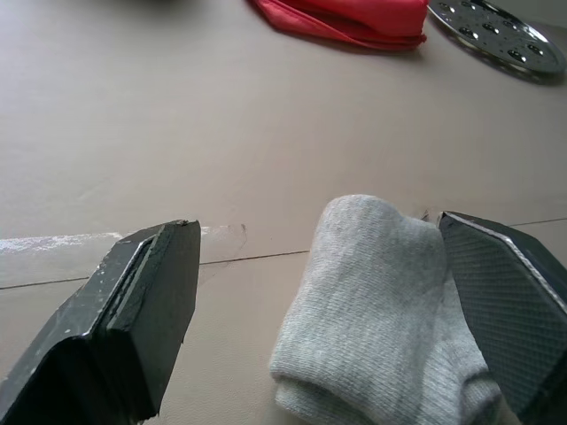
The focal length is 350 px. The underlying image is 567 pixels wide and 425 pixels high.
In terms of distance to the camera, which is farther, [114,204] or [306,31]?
[306,31]

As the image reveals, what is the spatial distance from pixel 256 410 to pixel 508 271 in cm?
9.6

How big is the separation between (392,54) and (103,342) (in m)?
0.378

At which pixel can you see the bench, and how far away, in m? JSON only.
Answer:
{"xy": [178, 134], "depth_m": 0.212}

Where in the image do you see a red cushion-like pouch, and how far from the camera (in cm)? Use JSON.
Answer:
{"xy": [362, 17], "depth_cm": 32.9}

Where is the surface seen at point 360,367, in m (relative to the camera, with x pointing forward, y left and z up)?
(0.113, -0.024, -0.051)

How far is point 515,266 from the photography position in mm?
68

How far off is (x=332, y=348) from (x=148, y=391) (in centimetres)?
7.1

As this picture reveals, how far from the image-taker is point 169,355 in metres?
0.073

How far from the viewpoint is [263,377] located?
12.9 centimetres

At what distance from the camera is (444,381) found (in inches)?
4.56

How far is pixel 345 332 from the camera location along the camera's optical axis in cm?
12.3

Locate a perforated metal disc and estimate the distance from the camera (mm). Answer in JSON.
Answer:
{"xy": [500, 35], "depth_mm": 440}

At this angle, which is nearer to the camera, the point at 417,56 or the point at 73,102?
the point at 73,102

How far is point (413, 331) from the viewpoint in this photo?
0.421 feet

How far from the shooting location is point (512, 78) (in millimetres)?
389

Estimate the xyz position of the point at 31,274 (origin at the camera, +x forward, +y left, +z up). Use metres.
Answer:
(0.140, 0.103, -0.026)

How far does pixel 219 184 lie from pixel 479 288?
0.469 feet

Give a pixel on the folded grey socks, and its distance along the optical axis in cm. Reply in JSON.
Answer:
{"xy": [381, 319], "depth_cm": 12.8}

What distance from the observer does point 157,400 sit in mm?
67

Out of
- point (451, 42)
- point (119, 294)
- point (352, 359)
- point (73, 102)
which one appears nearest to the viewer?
point (119, 294)
